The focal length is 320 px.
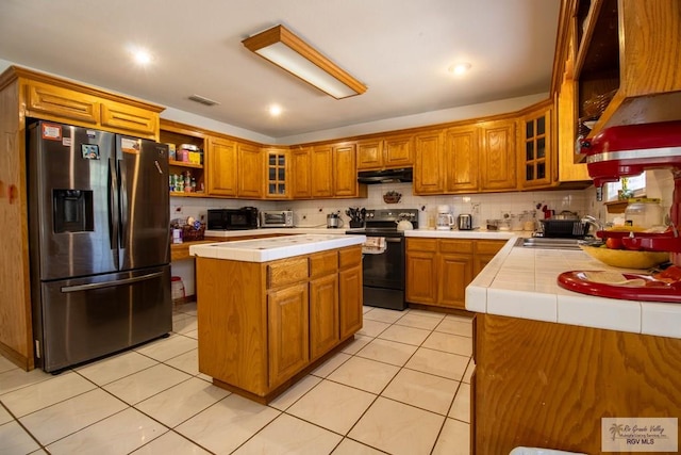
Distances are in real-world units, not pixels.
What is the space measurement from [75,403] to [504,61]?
3.96 metres

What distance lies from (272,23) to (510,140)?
2.61m

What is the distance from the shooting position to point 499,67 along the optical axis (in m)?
2.88

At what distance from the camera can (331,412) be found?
5.91ft

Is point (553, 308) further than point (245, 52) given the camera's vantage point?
No

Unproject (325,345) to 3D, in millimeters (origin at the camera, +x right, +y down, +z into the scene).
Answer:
(-113, 865, 2355)

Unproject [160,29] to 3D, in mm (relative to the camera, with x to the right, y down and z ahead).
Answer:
(-1248, -1369, 2225)

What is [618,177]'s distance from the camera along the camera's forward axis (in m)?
0.94

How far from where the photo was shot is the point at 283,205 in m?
5.46

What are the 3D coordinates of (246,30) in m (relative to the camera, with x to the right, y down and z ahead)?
(-0.66, -1.38, 2.26)

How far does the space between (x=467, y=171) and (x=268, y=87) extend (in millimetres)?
2347

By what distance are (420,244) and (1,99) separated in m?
3.85

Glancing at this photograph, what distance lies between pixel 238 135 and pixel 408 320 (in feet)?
11.6

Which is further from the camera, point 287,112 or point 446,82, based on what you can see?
point 287,112

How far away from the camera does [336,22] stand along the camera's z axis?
2.18 m

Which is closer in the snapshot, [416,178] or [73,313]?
[73,313]

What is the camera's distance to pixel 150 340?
2.84 metres

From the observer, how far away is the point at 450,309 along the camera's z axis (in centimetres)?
356

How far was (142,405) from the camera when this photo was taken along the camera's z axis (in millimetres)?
1881

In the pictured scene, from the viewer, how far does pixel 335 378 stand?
7.14 ft

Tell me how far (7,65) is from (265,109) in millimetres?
2236

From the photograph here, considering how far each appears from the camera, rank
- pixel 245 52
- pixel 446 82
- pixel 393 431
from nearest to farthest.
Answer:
pixel 393 431 < pixel 245 52 < pixel 446 82

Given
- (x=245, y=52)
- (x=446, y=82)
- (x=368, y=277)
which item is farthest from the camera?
(x=368, y=277)
